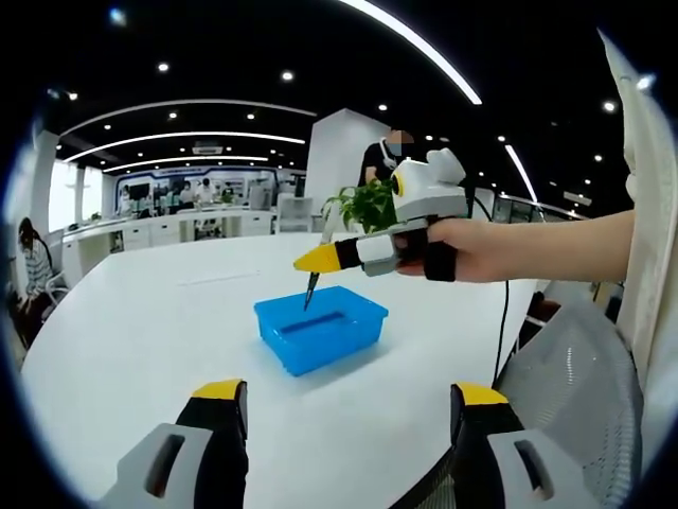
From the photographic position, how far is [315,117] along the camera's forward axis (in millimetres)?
3372

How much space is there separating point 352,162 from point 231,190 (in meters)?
3.16

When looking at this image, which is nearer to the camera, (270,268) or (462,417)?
(462,417)

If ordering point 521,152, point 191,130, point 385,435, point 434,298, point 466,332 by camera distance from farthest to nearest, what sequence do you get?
point 191,130 > point 521,152 > point 434,298 > point 466,332 > point 385,435

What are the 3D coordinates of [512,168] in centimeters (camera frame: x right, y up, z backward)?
(353.2, 240.6, -354.7)

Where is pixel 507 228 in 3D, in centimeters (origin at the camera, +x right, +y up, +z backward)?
(14.6, 4.6, -16.9)

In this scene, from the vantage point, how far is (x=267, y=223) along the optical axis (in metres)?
2.69

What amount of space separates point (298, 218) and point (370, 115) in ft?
7.52

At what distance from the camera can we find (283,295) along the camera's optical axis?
0.47 m

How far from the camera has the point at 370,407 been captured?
215mm

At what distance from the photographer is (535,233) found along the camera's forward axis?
6.01 inches

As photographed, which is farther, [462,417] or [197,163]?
[197,163]

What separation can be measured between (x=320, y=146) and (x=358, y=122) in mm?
818

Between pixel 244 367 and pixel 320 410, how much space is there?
0.12 meters

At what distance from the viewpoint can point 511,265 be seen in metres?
0.17

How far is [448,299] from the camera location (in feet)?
1.75

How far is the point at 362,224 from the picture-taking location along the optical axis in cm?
79.1

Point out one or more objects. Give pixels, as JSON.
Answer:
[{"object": "container", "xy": [318, 331]}]
